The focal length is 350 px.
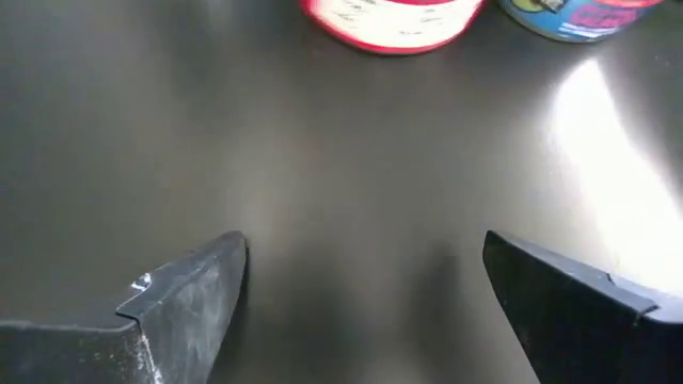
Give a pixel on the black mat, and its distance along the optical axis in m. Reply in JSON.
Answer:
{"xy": [352, 160], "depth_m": 0.136}

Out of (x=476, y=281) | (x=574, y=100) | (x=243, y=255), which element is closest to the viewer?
(x=243, y=255)

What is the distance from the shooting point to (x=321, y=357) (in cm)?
11.6

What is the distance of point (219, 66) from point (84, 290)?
0.094 meters

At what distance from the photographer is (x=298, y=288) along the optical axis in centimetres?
12.1

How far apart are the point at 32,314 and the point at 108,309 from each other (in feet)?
0.251

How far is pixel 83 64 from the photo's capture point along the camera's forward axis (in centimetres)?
13.5

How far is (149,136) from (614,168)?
0.627 ft

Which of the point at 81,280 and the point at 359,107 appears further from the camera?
the point at 359,107

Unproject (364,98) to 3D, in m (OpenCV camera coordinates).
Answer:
(0.009, -0.039, 0.145)

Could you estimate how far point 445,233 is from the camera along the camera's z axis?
0.436 feet

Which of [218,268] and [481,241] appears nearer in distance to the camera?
[218,268]

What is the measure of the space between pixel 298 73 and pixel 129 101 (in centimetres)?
6.6

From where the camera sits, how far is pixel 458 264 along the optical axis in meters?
0.130

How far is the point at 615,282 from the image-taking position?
72 mm

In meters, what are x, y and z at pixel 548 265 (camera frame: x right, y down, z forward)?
(0.047, 0.017, 0.080)

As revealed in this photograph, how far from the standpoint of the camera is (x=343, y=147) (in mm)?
137

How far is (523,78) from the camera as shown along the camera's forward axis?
157mm
